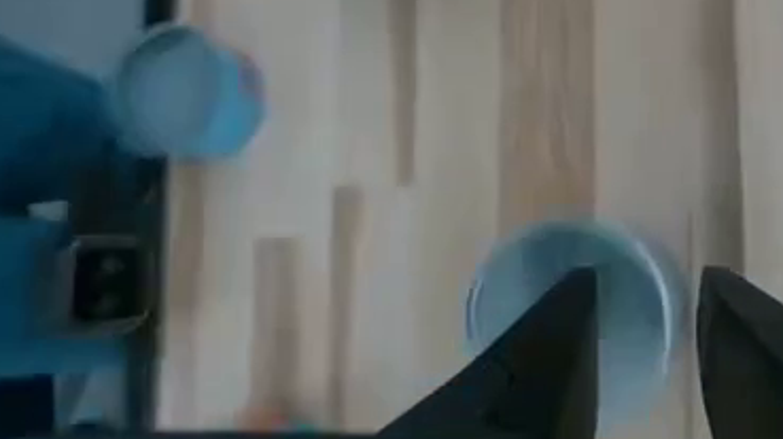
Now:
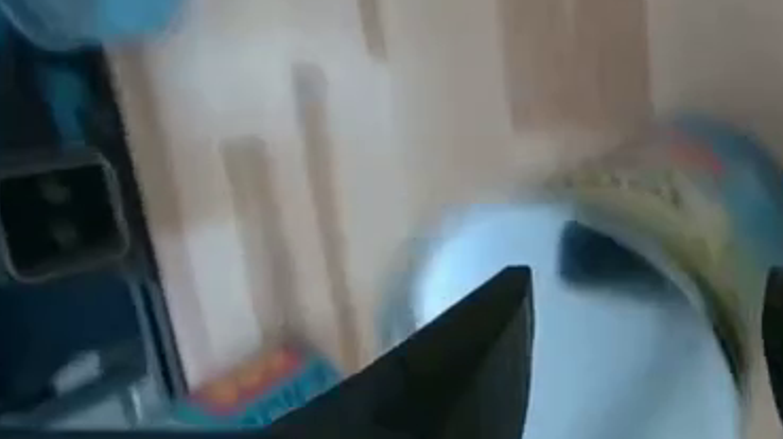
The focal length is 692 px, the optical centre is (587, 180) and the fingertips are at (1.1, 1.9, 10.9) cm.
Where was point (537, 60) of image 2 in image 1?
[520, 192]
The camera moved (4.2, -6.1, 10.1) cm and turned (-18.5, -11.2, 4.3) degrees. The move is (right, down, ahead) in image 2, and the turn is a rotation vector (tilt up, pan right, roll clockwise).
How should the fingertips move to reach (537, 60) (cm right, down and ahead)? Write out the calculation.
In image 1: (520, 192)
Lens distortion: small
With the camera's turn undone = (520, 192) rotated by (18.5, 11.2, -4.3) degrees = (649, -39)
Disparity in x = 649 − 537 = 112 px
Pixels from centre = 649 − 587 = 62 px
Depth = (focal length × move right − pixels from centre × move ahead) ÷ disparity = (692 × 4.2 − 62 × 10.1) ÷ 112 = (2906.4 − 626.2) ÷ 112 = 2280.2 ÷ 112 = 20.4 cm
Right of the camera = (x − centre x) × depth ÷ focal length = (537 − 587) × 20.4 ÷ 692 = -1.5 cm
Down from the camera = (y − centre y) × depth ÷ focal length = (60 − 180) × 20.4 ÷ 692 = -3.5 cm
Offset = (right, down, depth) − fingertips = (-1.5, -3.5, 20.4) − (1.1, 1.9, 10.9) = (-2.6, -5.4, 9.5) cm
Is that point where the fingertips would close? no
